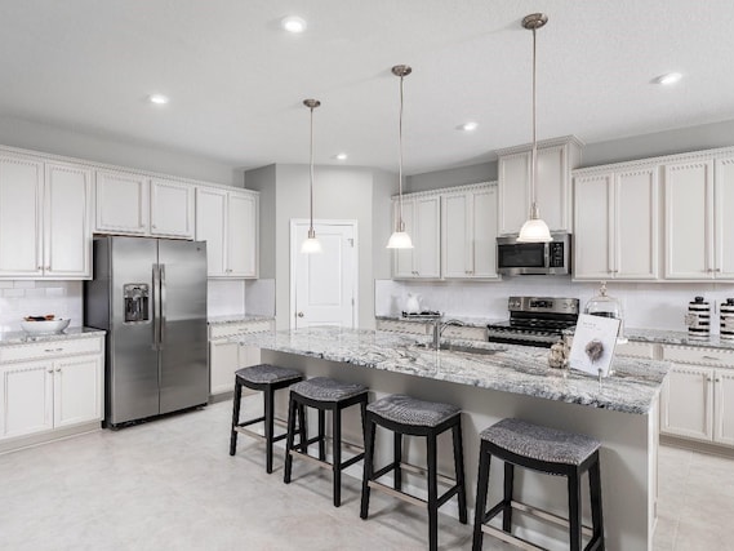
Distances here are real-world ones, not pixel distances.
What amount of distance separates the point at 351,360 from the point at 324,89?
77.7 inches

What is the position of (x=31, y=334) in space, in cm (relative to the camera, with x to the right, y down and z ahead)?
(-277, 49, 382)

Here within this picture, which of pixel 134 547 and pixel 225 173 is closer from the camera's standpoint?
pixel 134 547

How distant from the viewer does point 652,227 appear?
12.8 feet

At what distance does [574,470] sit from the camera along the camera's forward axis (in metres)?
1.79

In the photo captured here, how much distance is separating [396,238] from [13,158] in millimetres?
3262

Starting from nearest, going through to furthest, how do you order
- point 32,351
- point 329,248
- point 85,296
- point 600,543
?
point 600,543
point 32,351
point 85,296
point 329,248

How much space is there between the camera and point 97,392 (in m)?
4.06

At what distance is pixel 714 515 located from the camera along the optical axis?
8.51ft

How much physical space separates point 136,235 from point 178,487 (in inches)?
101

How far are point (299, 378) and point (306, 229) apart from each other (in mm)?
2472

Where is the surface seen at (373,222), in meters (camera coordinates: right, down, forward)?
(0.08, -0.65, 5.54)

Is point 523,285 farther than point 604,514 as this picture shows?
Yes

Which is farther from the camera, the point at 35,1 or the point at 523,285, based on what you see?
the point at 523,285

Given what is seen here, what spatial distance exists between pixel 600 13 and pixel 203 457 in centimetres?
387

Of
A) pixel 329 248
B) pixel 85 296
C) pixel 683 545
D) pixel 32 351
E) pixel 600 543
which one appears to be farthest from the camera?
pixel 329 248

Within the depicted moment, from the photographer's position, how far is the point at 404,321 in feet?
17.4

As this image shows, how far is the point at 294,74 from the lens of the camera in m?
3.04

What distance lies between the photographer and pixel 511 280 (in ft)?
16.5

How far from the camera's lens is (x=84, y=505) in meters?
2.81

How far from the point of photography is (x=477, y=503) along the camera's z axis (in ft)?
6.67

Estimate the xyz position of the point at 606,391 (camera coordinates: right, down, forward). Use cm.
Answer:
(101, 49, 187)

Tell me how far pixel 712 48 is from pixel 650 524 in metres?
2.61
